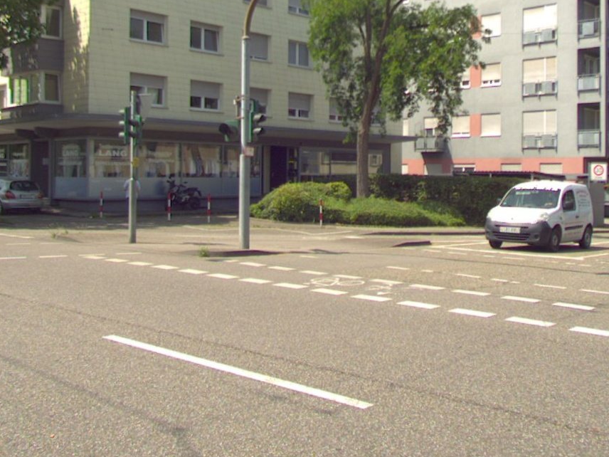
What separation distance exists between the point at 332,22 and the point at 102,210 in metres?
11.9

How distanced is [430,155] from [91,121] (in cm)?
3125

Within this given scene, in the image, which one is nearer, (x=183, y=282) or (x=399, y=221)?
(x=183, y=282)

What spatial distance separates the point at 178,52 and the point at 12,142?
923 cm

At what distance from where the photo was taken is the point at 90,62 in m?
29.8

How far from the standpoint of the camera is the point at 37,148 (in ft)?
110

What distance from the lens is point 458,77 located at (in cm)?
2835

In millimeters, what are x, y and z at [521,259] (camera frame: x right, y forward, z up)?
(5452, 17857, -738)

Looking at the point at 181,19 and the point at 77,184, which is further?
the point at 181,19

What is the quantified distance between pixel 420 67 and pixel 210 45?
12789 mm

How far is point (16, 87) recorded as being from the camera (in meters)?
32.7

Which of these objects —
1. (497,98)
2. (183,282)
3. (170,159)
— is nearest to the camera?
(183,282)

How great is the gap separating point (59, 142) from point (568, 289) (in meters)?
25.9

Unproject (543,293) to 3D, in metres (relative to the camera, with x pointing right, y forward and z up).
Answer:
(3.68, 11.00, -0.96)

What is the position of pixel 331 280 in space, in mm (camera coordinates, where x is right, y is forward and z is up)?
(473, 12223, -837)

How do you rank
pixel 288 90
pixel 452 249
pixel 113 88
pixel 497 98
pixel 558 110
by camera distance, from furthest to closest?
pixel 497 98, pixel 558 110, pixel 288 90, pixel 113 88, pixel 452 249

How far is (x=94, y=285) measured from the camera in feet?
36.7

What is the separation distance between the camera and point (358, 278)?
40.7ft

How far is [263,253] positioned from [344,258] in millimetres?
2118

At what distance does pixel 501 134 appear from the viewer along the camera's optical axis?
170 feet

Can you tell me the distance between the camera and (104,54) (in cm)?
3025

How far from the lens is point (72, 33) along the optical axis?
30.7 m

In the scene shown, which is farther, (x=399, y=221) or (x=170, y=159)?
(x=170, y=159)
